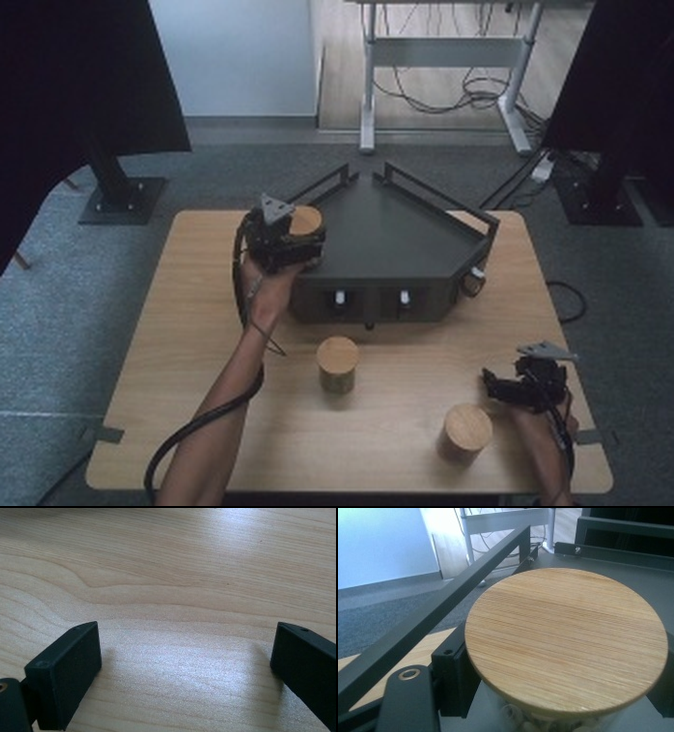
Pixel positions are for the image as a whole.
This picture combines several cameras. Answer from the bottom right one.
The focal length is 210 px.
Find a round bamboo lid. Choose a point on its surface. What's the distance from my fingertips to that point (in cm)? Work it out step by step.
Where the fingertips would meet: at (555, 630), depth ≈ 11.4 cm
Round bamboo lid: at (565, 640), depth ≈ 5.6 cm
Ahead = object depth - fingertip depth = 5.6 - 11.4 = -5.8 cm
Right of the fingertips ≈ -0.2 cm
Down from the fingertips ≈ -0.1 cm
Total distance = sqrt(ahead^2 + right^2 + down^2) = sqrt((-5.8)^2 + (-0.2)^2 + (-0.1)^2) = 5.8 cm
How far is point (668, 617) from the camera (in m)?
0.213
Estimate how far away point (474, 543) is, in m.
1.954
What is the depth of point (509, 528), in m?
1.730
